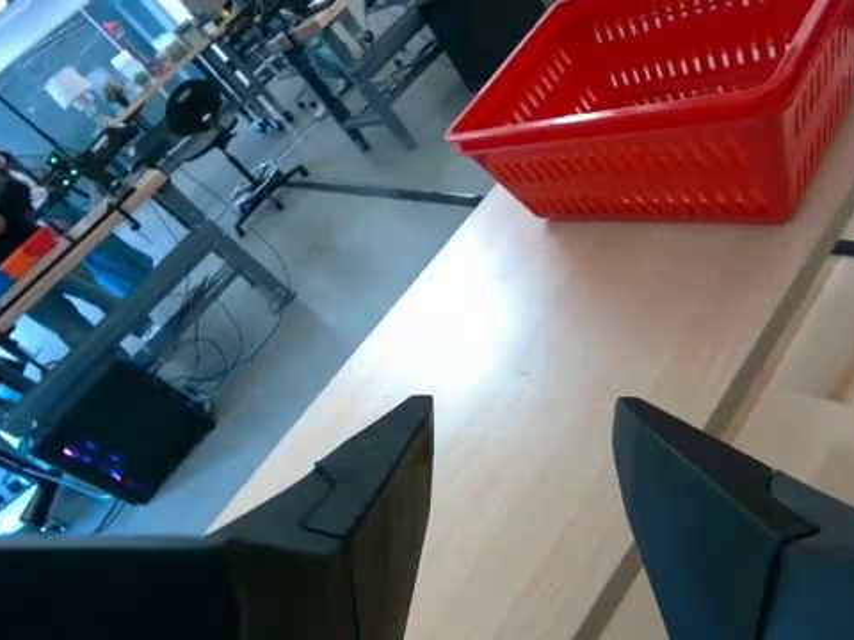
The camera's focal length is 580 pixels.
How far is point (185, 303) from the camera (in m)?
2.832
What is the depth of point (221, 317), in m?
2.938
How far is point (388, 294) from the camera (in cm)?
238.5
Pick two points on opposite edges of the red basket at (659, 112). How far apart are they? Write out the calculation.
Actual span ≈ 16.3 cm
Edge pixels: (465, 111), (845, 111)
Span in the image = 845 − 465 = 380 px
